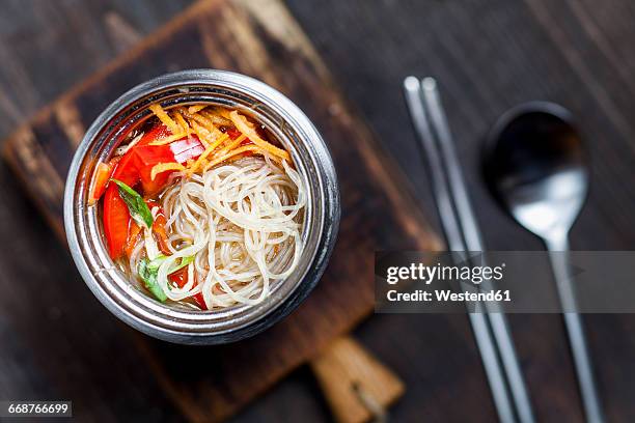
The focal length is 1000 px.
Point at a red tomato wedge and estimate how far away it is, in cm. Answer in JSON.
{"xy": [141, 174], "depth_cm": 32.6}
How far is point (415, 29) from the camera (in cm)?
40.7
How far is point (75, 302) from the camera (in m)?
0.404
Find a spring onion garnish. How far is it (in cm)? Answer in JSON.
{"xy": [153, 272], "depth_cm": 32.6}
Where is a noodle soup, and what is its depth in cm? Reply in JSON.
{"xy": [201, 206], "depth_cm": 33.2}
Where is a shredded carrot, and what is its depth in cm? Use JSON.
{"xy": [255, 136], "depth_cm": 32.9}
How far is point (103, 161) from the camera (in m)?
0.329
